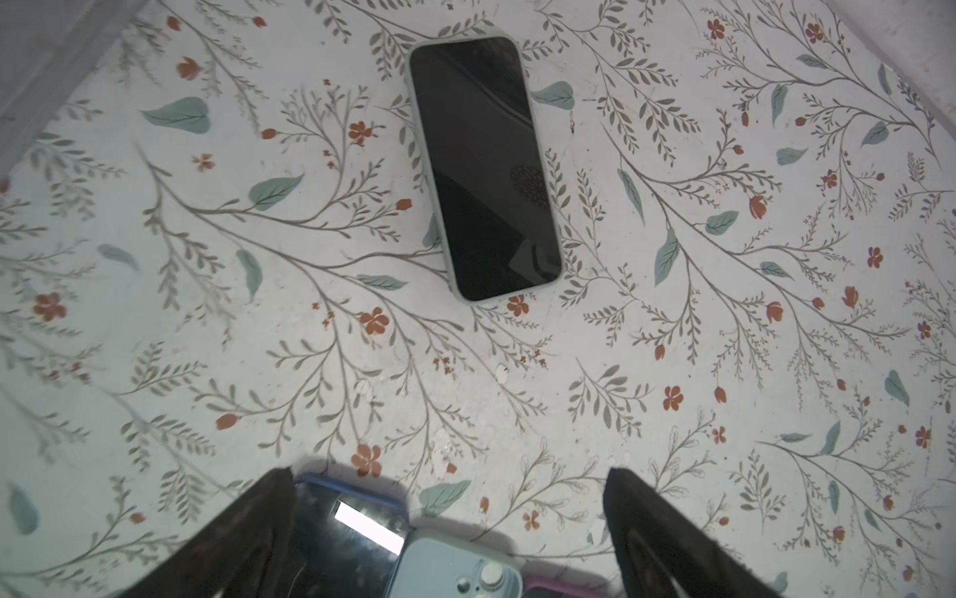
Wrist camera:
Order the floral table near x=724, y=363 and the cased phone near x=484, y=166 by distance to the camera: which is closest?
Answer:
the cased phone
